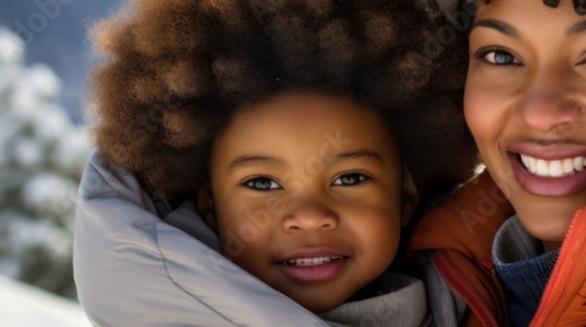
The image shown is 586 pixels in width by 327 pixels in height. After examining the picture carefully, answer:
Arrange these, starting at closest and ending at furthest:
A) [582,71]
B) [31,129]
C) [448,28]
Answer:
1. [582,71]
2. [448,28]
3. [31,129]

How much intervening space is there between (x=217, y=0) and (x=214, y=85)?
246mm

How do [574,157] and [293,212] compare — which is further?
[293,212]

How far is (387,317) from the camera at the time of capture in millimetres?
2676

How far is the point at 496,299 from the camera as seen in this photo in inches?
101

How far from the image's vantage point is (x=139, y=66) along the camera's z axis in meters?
2.81

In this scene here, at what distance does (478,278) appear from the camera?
8.49 feet

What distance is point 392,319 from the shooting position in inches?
106

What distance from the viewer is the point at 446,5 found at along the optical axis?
8.54 ft

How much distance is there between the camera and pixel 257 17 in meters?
2.75

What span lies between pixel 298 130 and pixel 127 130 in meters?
0.48

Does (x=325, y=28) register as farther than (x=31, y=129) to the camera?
No

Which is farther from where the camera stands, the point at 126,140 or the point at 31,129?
the point at 31,129

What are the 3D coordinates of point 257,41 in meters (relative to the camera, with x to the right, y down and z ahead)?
(-0.10, -0.35, 2.78)

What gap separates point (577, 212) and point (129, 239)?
112 centimetres

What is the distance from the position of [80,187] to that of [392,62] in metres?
0.93

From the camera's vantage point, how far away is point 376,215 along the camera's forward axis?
2.78m

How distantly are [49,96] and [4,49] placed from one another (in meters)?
0.73

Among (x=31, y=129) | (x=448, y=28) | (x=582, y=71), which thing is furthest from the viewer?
(x=31, y=129)

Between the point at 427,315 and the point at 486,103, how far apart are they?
2.37 feet

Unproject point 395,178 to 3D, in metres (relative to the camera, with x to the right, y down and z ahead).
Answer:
(0.31, 0.05, 2.90)

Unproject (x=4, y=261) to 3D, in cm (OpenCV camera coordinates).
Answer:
(-308, 104, 1087)

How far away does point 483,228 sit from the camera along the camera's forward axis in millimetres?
2713
